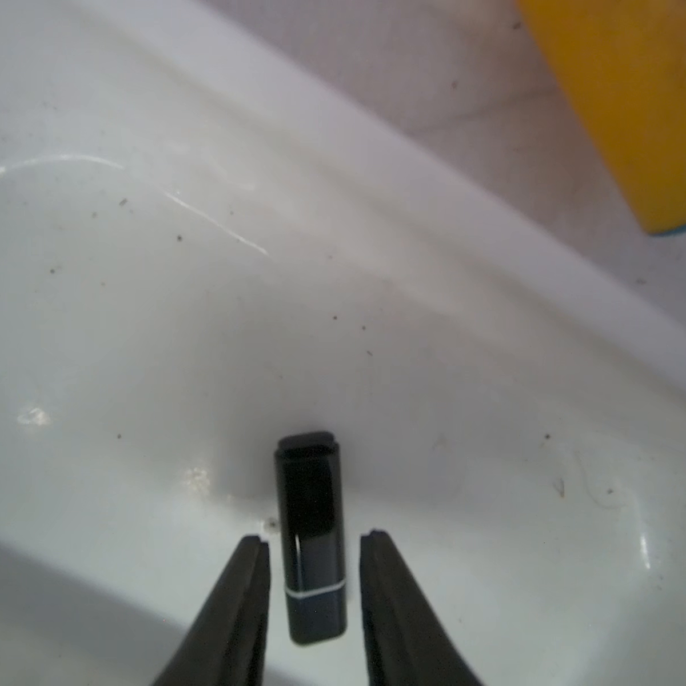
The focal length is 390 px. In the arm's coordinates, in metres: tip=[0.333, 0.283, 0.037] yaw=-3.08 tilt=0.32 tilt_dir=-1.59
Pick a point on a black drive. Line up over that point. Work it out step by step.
Black drive: pixel (307, 493)
Where the gripper would land: (314, 538)
Offset right in the image: about -0.002 m
Offset up in the image: about 0.011 m
Image right, in the arm's axes = (cos(yaw), sin(yaw)) = (cos(-3.08), sin(-3.08)) = (-0.998, -0.062)
Image up, in the arm's axes = (-sin(yaw), cos(yaw)) = (0.062, -0.998)
Move = offset right * image right + offset up * image up = -0.002 * (-0.998, -0.062) + 0.011 * (0.062, -0.998) = (0.003, -0.011) m
Target = tip + move = (0.333, 0.283) + (0.003, -0.011) = (0.336, 0.272) m
Length of the move = sqrt(0.003^2 + (-0.011)^2) = 0.011 m
Already lined up (within 0.02 m)? 0.011 < 0.02, so yes
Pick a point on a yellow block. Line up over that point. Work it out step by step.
Yellow block: pixel (654, 108)
Where the gripper would land: (314, 538)
Offset right in the image: about 0.064 m
Offset up in the image: about 0.093 m
Image right, in the arm's axes = (cos(yaw), sin(yaw)) = (cos(-3.08), sin(-3.08)) = (-0.998, -0.062)
Image up, in the arm's axes = (-sin(yaw), cos(yaw)) = (0.062, -0.998)
Move = offset right * image right + offset up * image up = 0.064 * (-0.998, -0.062) + 0.093 * (0.062, -0.998) = (-0.058, -0.097) m
Target = tip + move = (0.333, 0.283) + (-0.058, -0.097) = (0.275, 0.186) m
Length of the move = sqrt((-0.058)^2 + (-0.097)^2) = 0.113 m
Already lined up (within 0.02 m)? 0.113 >= 0.02, so no
